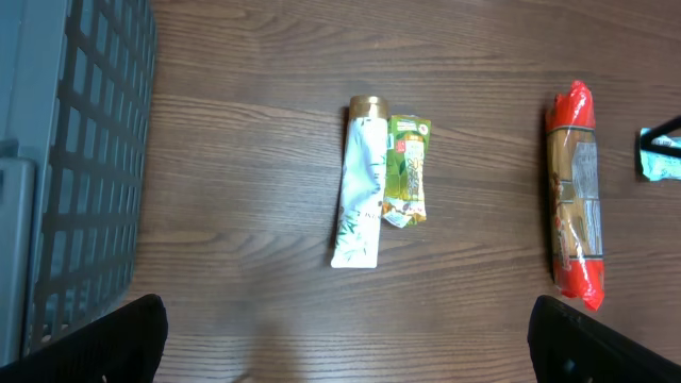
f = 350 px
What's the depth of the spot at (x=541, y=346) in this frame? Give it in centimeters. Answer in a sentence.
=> The camera sees the spot at (x=541, y=346) at a depth of 8.2 cm.
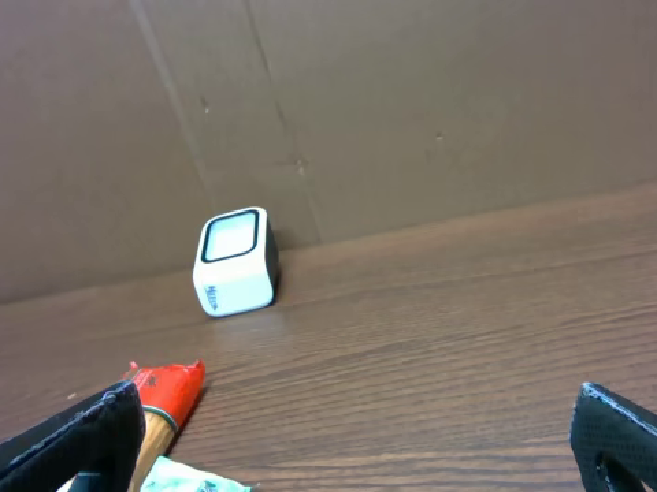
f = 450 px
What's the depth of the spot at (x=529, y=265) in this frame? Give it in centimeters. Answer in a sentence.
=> The camera sees the spot at (x=529, y=265) at a depth of 45.9 cm.
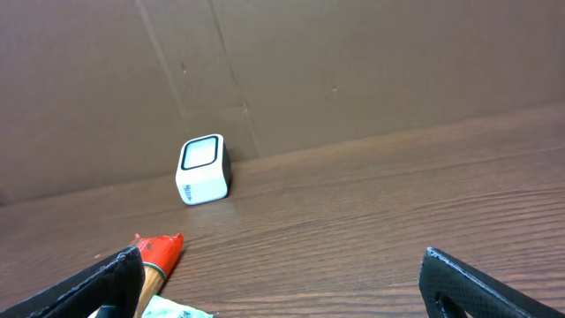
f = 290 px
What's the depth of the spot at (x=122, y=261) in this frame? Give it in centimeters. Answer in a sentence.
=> The camera sees the spot at (x=122, y=261) at a depth of 8.3 cm.
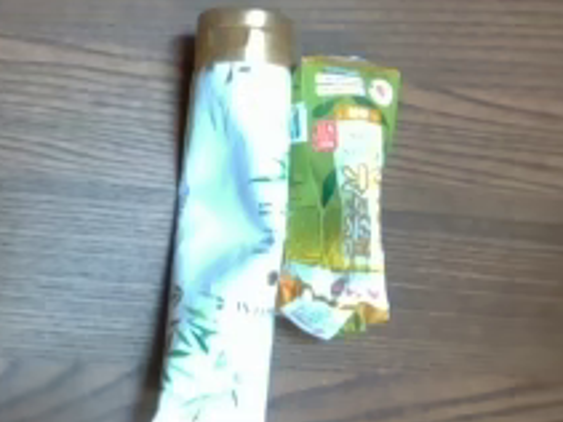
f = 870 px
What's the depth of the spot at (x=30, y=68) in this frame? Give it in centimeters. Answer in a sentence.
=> The camera sees the spot at (x=30, y=68) at a depth of 43.4 cm.
